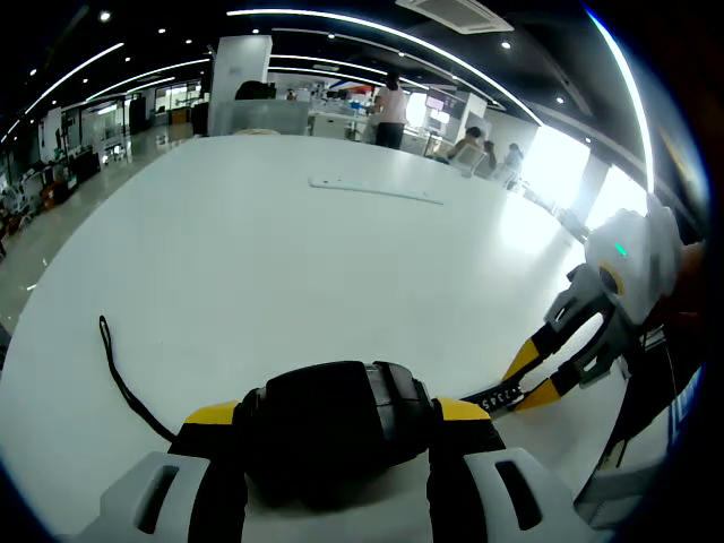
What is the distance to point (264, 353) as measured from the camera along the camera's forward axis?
162 millimetres

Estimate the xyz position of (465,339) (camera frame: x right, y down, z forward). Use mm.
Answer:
(115, 52, 211)

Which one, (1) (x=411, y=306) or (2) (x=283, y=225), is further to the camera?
(2) (x=283, y=225)

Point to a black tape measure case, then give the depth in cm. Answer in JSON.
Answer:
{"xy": [334, 436], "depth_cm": 7.0}

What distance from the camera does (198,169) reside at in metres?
0.41

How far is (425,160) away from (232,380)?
1129mm

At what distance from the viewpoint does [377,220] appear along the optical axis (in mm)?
352

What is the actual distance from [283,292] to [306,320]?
1.44 inches

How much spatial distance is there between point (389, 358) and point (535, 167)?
5.76 metres

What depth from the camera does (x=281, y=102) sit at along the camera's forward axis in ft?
2.69

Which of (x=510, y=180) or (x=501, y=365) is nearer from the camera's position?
(x=501, y=365)

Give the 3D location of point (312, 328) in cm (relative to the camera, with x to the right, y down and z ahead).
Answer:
(-2.8, 3.4, 18.8)

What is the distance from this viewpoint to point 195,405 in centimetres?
12.0

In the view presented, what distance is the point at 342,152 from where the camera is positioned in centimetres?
67.4

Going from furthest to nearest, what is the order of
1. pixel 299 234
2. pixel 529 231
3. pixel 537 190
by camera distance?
pixel 537 190 > pixel 529 231 > pixel 299 234

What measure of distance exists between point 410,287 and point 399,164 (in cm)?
62.0

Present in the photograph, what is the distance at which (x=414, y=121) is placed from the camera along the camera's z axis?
2888mm

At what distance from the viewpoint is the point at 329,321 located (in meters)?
0.20
